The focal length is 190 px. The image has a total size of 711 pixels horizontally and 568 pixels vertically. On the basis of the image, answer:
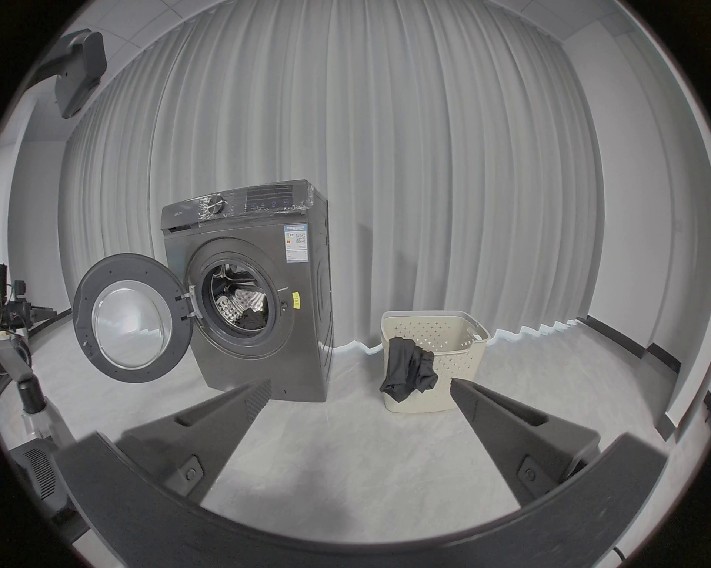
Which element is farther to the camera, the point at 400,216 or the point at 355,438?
the point at 400,216

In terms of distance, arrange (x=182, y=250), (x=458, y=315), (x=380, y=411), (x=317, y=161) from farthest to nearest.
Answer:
(x=317, y=161), (x=458, y=315), (x=380, y=411), (x=182, y=250)

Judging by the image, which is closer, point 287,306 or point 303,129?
point 287,306

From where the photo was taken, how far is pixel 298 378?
0.693m

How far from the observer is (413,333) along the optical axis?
0.839 m

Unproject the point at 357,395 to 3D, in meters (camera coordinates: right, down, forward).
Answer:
(0.007, 0.511, 0.800)

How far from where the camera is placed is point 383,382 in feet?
1.893

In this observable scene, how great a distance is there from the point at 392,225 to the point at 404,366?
2.331 feet

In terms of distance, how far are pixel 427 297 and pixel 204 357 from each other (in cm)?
116.0

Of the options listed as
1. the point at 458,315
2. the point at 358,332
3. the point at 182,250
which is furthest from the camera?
the point at 358,332

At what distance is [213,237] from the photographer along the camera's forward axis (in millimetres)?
538

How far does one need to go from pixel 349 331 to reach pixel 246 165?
1179 mm

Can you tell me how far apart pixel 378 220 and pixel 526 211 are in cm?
92.5

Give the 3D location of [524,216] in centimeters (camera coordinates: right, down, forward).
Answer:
(100.6, -40.1, 88.5)

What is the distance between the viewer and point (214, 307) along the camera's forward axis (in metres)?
0.679

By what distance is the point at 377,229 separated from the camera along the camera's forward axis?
94.1 centimetres

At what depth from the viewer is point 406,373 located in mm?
548

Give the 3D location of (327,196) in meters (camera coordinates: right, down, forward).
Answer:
(-0.140, -0.428, 0.886)

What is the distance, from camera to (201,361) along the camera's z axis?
68.5 centimetres

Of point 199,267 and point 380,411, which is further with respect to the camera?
point 380,411

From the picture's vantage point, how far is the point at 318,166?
3.002 feet

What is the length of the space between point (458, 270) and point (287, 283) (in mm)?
884

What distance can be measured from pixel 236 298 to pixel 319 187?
74.0 cm
